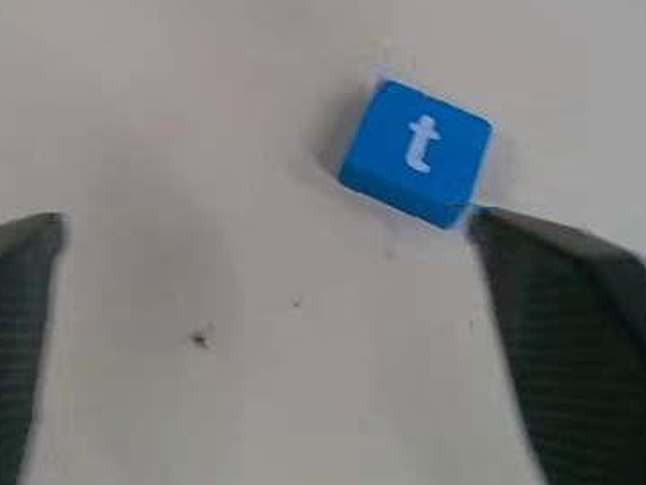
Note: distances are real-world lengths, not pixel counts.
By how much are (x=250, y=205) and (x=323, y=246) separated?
2.2 cm

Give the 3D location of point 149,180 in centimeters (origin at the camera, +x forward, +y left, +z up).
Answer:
(18.1, 4.6, 1.6)

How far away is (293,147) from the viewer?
196mm

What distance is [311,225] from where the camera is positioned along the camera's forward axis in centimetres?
18.4

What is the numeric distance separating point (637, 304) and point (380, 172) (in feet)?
0.37

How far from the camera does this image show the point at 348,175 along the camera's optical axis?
18.8 centimetres

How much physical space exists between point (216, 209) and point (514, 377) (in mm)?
104

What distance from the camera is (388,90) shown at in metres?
0.20

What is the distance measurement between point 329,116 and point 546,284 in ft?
0.41

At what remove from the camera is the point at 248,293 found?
170 mm

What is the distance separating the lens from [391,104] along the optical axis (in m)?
0.19

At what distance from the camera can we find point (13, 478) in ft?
0.25

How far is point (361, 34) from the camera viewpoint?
219mm

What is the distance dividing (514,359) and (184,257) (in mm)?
97

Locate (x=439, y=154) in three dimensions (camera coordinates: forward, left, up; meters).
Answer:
(0.189, -0.030, 0.023)

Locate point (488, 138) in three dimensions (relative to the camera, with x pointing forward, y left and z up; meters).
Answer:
(0.195, -0.044, 0.028)

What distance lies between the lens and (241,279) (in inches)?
6.76
